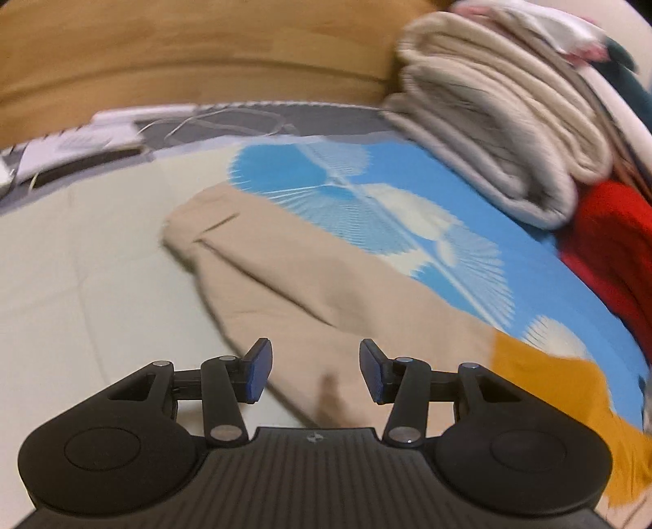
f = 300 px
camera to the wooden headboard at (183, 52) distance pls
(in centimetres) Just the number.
36.6
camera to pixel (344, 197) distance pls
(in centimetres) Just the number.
34.5
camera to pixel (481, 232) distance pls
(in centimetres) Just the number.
41.5
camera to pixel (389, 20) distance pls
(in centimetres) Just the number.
53.2
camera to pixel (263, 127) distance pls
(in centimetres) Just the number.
42.3
